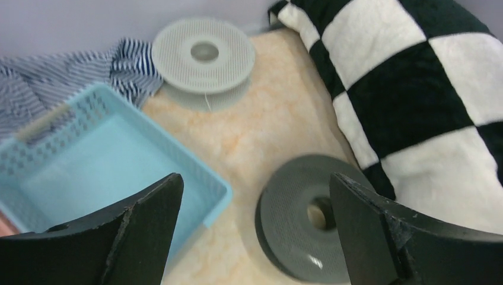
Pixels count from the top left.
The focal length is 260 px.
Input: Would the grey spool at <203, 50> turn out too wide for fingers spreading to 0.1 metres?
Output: yes
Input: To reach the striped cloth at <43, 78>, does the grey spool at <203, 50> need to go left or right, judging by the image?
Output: left
